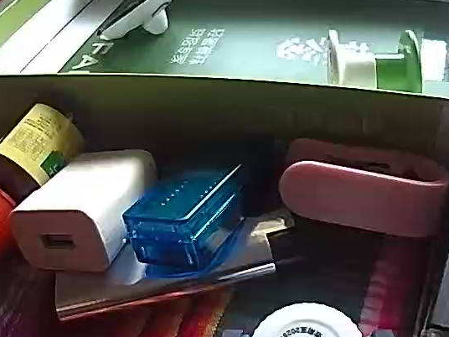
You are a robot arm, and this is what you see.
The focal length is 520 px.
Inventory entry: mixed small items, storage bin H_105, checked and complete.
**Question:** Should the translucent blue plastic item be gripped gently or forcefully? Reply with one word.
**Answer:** Gently

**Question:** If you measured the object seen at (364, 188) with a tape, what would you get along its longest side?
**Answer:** Somewhere around 4.6 cm.

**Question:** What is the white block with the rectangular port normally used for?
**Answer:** It is normally plugged into a power outlet to charge devices over USB.

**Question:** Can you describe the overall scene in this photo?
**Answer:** Several small items are piled together inside a green-walled container, including a white USB charger, a clear blue plastic piece and a pink looped item. A green surface with pale printing and a few more objects can be seen beyond the container's edge.

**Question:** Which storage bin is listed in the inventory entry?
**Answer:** Bin H_105

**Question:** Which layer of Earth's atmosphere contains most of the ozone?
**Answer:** The stratosphere

